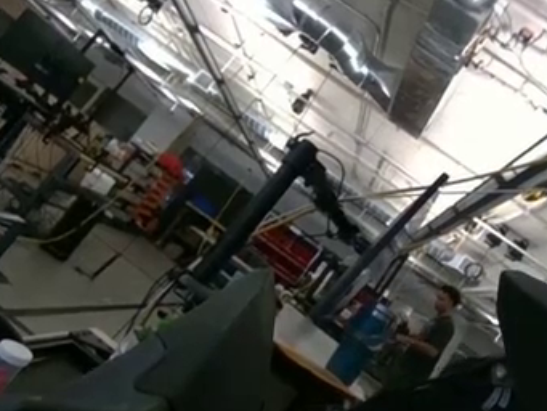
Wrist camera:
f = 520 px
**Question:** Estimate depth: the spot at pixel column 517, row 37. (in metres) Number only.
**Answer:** 2.50

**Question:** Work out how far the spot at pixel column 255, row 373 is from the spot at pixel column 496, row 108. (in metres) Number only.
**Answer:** 3.37

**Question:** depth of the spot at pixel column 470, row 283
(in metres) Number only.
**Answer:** 4.15

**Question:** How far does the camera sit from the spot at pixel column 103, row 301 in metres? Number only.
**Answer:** 3.45

